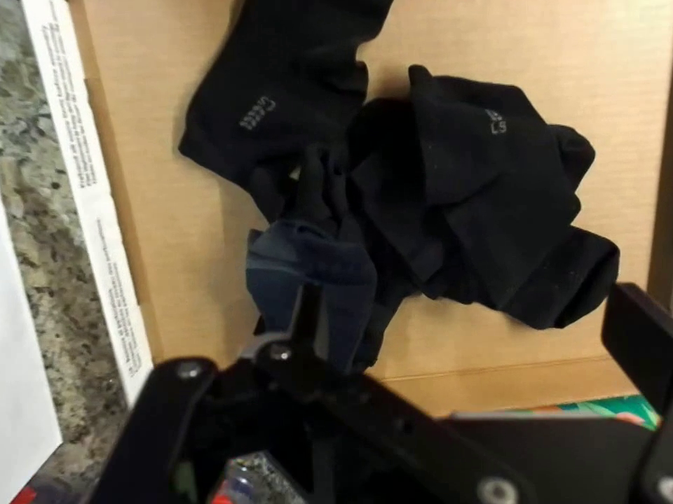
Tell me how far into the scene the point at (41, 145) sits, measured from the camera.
34.4 cm.
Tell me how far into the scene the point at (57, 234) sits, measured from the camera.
36.3 cm.
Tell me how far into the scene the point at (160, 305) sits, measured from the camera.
37.5 cm.
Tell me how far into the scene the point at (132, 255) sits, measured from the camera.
36.3 cm.
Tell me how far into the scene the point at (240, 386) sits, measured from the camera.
11.3 cm.
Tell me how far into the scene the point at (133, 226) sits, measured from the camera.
35.7 cm.
